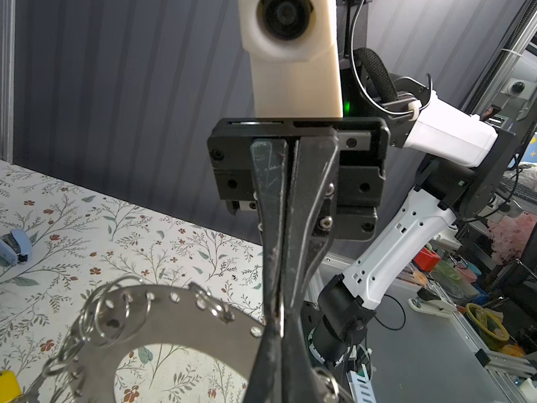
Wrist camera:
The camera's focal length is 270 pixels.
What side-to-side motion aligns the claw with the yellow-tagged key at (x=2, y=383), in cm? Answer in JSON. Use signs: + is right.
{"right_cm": -31.1}
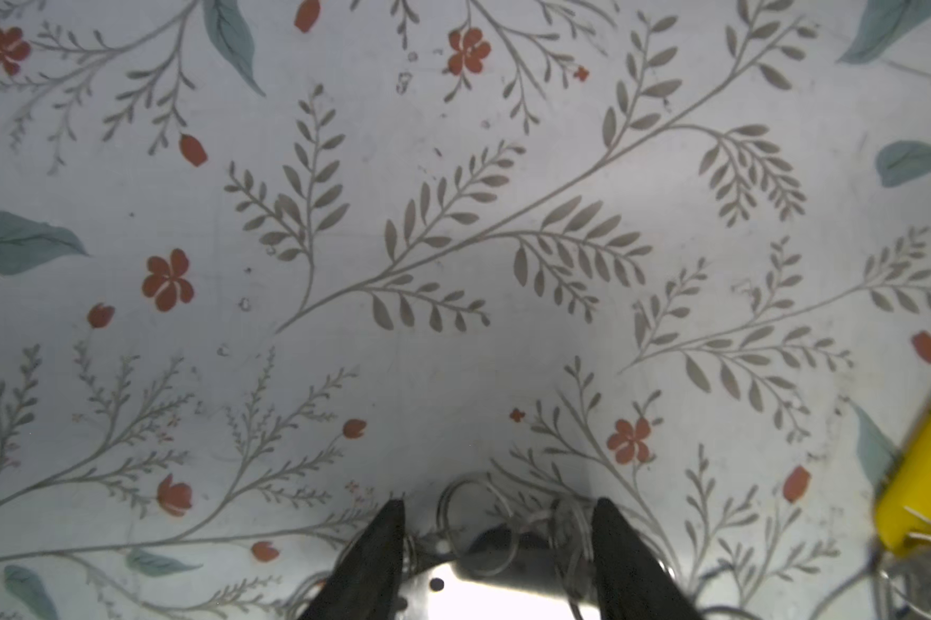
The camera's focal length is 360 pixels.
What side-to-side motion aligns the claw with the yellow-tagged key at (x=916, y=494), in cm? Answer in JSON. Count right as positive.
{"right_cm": 11.4}
